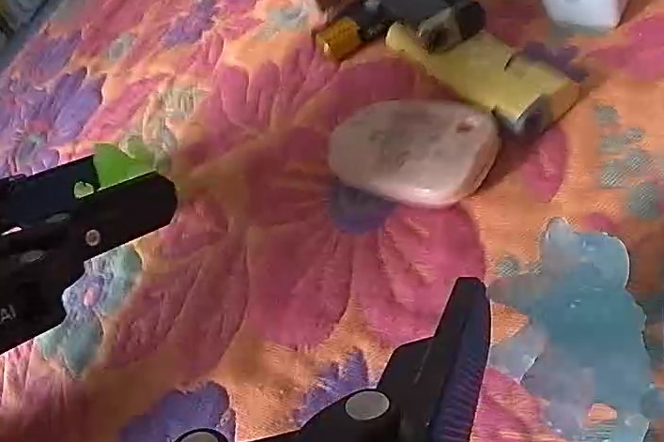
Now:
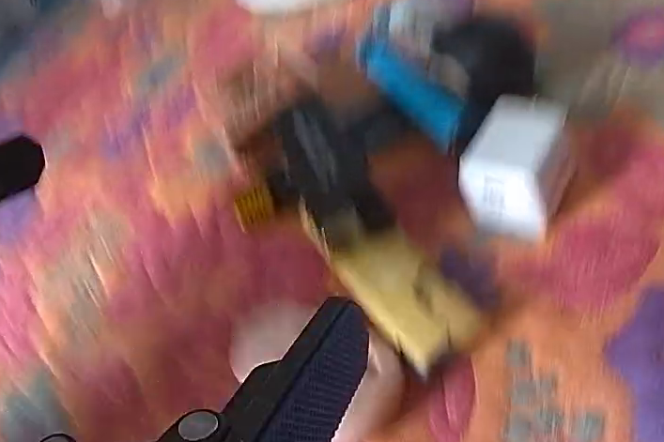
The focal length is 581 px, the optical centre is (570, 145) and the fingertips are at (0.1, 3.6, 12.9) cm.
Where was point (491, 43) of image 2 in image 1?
out of view
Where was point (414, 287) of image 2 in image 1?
[506, 66]
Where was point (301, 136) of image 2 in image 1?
out of view
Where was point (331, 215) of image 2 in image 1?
[427, 19]
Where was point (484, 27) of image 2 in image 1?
out of view
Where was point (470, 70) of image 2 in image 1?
out of view
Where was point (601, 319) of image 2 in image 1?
out of view
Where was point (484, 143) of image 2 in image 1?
out of view
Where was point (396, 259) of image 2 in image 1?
[487, 48]
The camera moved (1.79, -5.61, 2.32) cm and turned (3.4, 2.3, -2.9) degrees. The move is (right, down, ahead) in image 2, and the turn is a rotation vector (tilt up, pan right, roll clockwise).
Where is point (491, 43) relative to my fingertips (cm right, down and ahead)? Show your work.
In image 1: out of view, so can't triangulate
Estimated depth ≈ 19.8 cm
Right of the camera = (x - centre x) * depth / focal length = (491 - 570) * 19.8 / 581 = -2.7 cm
Down from the camera = (y - centre y) * depth / focal length = (43 - 145) * 19.8 / 581 = -3.5 cm
Offset = (right, down, depth) - fingertips = (-2.7, -3.5, 19.8) - (0.1, 3.6, 12.9) = (-2.8, -7.1, 6.9) cm
Would closing now pinch that exact spot? no
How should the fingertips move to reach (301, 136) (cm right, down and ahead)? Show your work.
In image 1: out of view, so can't triangulate
Estimated depth ≈ 18.7 cm
Right of the camera ≈ -9.4 cm
Down from the camera ≈ -0.3 cm
Offset = (right, down, depth) - fingertips = (-9.4, -0.3, 18.7) - (0.1, 3.6, 12.9) = (-9.5, -3.9, 5.8) cm
Would closing now pinch that exact spot? no
